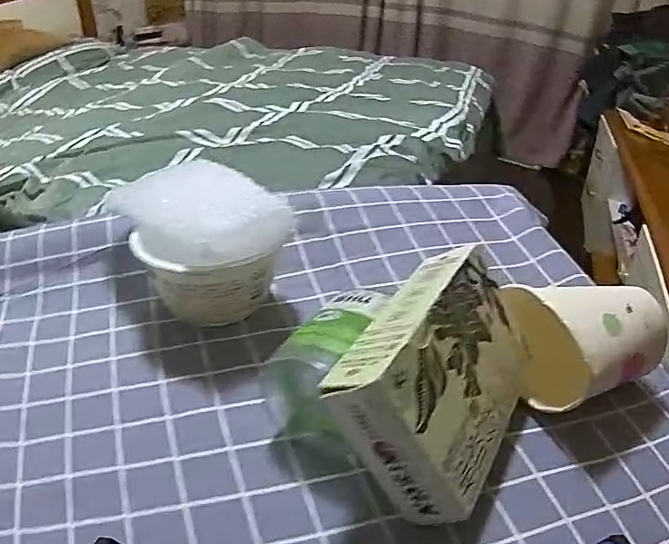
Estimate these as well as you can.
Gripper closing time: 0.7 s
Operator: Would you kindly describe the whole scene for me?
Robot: A surface covered with a grey-blue cloth with white grid lines holds a white tub with a puffy white item on top, a clear and green plastic container, a carton with a dark plant print, and a paper cup lying on its side. Behind it is a bed with a green and white patterned cover, with curtains beyond. A wooden-topped piece of furniture stands on the right.
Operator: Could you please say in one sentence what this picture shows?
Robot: It shows a few containers and packages on a checked cloth, with a bed in the background.
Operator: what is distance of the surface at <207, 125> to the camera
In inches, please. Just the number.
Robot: 49.5
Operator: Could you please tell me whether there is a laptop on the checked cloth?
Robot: No, there isn't.
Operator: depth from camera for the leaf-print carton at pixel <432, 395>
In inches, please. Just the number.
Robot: 8.2
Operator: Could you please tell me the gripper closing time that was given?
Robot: The gripper closing time given is 0.7 s.
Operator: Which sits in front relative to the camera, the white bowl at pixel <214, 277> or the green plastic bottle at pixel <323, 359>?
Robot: green plastic bottle
